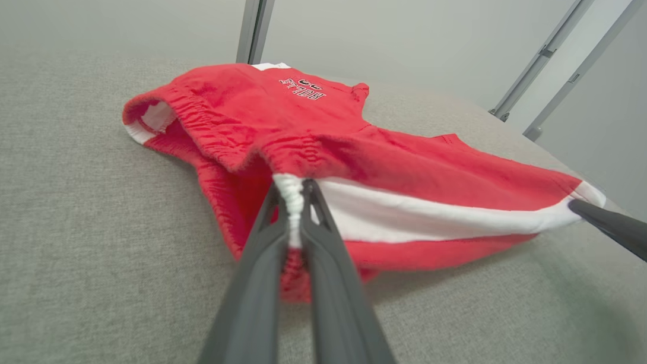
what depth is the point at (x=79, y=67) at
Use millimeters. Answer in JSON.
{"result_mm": 242}
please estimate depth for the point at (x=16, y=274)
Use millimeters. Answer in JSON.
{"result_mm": 118}
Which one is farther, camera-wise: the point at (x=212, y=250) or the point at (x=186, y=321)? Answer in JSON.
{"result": "point at (x=212, y=250)"}
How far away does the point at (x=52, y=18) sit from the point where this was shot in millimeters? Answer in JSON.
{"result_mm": 455}
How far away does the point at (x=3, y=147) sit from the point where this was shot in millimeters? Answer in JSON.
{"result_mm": 155}
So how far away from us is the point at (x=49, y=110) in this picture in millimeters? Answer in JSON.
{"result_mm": 189}
